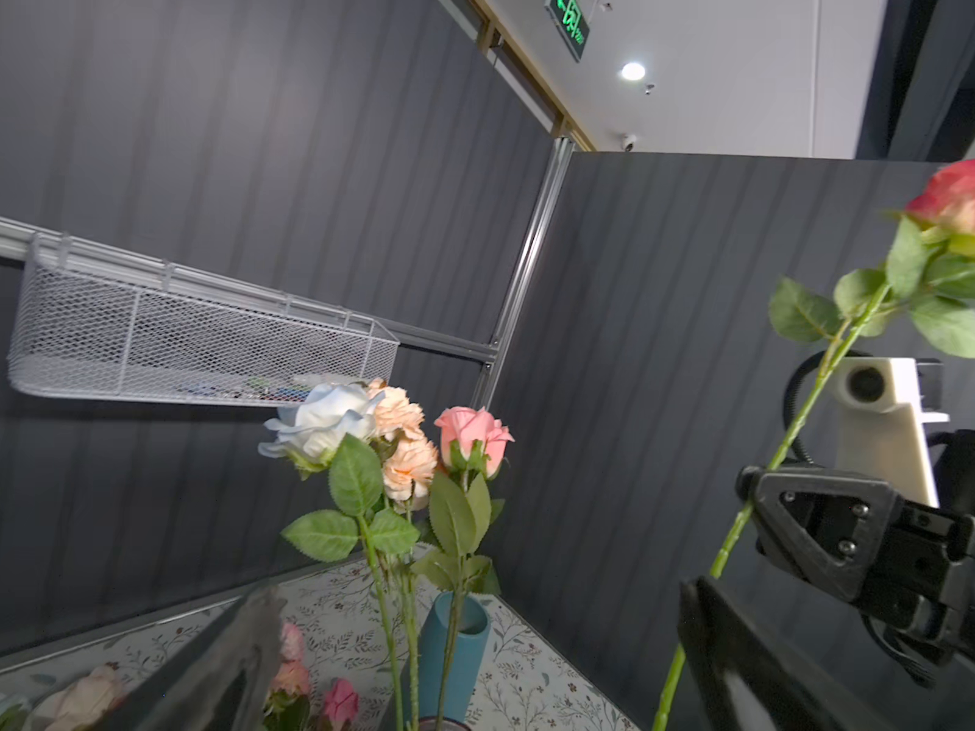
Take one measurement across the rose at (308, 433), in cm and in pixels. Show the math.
True span ≈ 7.9 cm
Opposite edges: (277, 457), (365, 393)
Span in pixels = √((365 − 277)² + (457 − 393)²) = 109 px
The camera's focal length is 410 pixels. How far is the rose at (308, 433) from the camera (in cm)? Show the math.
Distance from the camera = focal length × true span ÷ span in pixels = 410 × 7.9 ÷ 109 = 29.7 cm
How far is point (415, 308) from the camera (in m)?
0.781
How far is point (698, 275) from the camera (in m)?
0.753
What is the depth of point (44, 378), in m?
0.368
